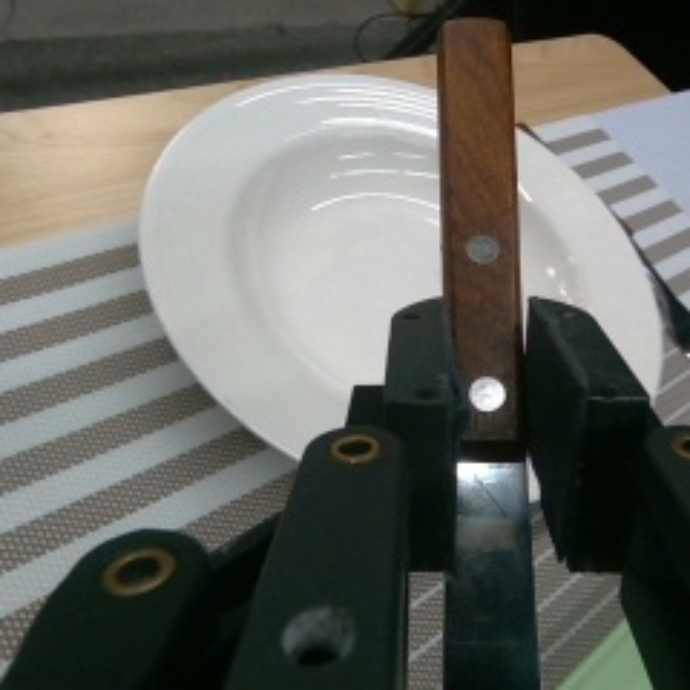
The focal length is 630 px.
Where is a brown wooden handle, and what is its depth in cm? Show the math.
Location: (478, 211)
Endpoints: (444, 232), (516, 230)
Size in the image = √((516 − 444)² + (232 − 230)²) = 72 px
Real size ≈ 1.2 cm
Distance = focal length × real size ÷ size in the image = 630 × 1.2 ÷ 72 = 10.5 cm
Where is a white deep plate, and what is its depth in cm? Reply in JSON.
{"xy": [288, 222], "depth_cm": 26.4}
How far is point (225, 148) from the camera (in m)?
0.248
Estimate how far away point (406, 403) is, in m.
0.074
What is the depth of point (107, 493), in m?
0.197
